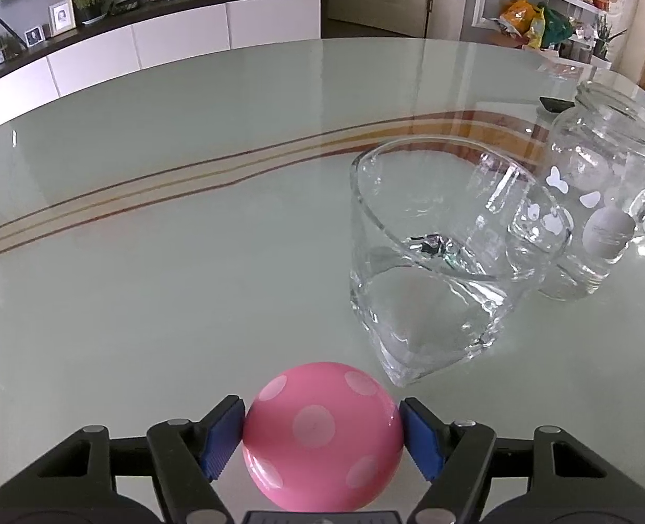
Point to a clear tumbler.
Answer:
[443,261]

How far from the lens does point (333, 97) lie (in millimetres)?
388

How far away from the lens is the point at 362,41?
54.4 centimetres

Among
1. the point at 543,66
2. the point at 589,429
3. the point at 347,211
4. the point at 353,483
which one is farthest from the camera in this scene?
the point at 543,66

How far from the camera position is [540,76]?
51.4 centimetres

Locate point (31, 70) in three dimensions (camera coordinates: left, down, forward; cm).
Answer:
(120.1, -85.6, 114.8)

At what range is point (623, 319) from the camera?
204mm

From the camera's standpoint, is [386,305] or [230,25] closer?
[386,305]

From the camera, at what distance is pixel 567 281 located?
0.647ft

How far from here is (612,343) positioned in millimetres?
193

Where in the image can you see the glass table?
(161, 187)

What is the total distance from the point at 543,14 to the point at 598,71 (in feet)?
4.837

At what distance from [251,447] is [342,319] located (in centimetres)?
10.1

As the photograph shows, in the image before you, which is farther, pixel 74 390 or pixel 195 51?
pixel 195 51

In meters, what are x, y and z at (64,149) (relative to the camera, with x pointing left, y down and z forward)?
(0.286, -0.136, 0.357)

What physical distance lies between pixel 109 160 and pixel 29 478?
0.340 metres

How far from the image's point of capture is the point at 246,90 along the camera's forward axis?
40.7 cm

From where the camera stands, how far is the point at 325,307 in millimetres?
212

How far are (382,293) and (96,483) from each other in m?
0.162
